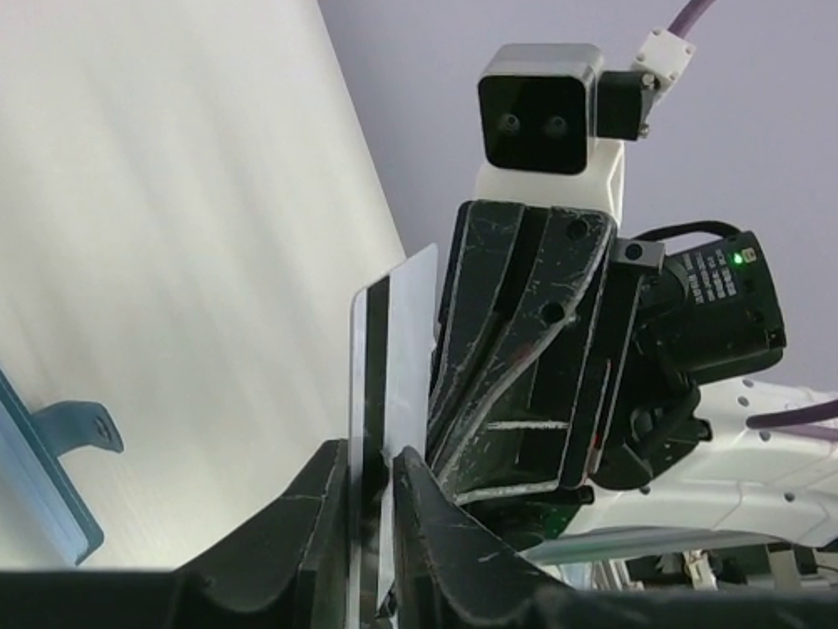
- distance from fingertips to the card located at x=390, y=368: 2.3 cm.
